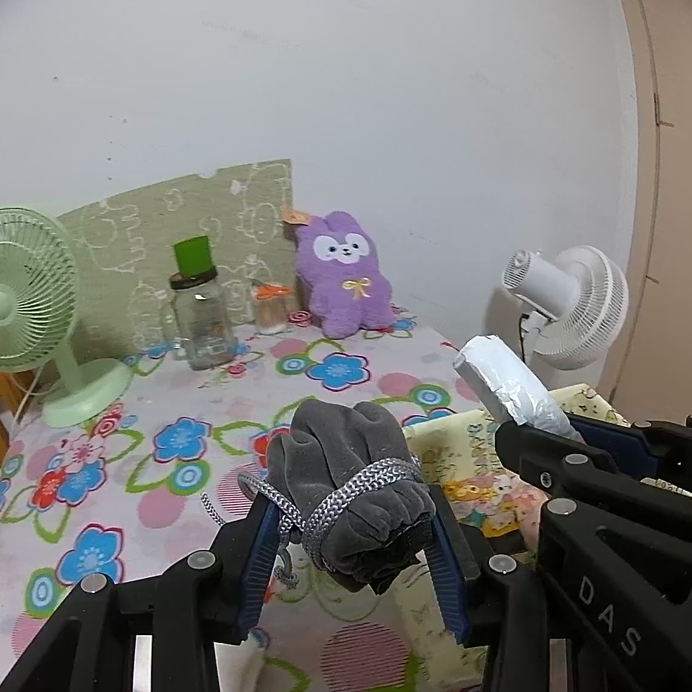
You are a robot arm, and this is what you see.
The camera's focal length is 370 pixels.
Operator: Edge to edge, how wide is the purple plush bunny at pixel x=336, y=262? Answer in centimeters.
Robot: ~11.5 cm
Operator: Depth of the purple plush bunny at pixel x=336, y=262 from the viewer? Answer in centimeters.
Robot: ~54.3 cm
